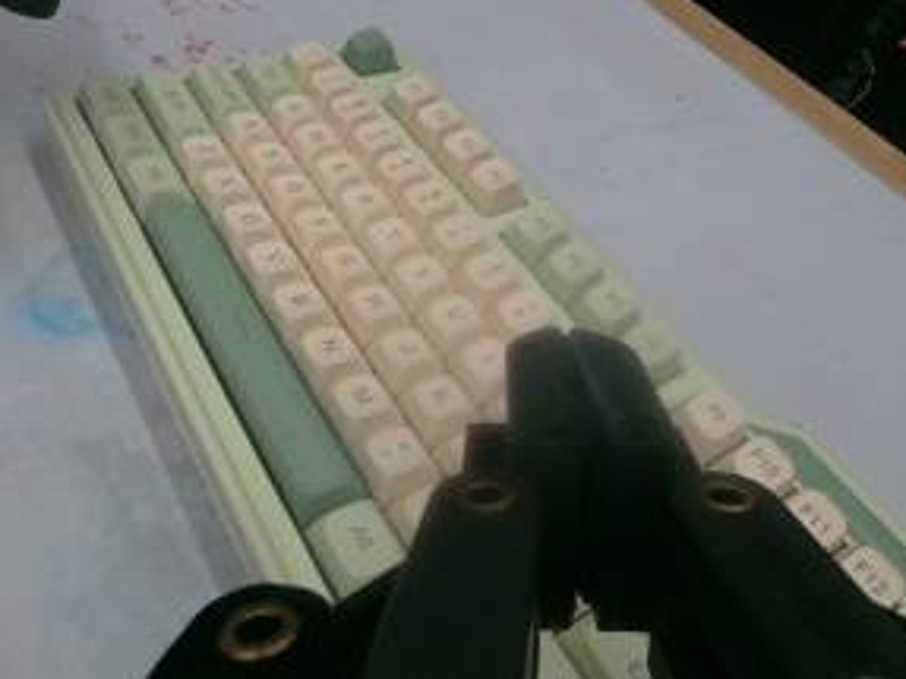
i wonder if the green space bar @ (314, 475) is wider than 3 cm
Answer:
no
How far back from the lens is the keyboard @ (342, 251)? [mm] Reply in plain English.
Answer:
In camera coordinates, the keyboard @ (342, 251) has a depth of 213 mm.
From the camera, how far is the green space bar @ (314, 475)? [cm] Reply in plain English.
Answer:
The green space bar @ (314, 475) lies at roughly 16.5 cm from the camera.
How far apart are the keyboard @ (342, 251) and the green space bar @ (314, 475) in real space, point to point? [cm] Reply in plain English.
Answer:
A string stretched from the keyboard @ (342, 251) to the green space bar @ (314, 475) would measure 7.9 cm.
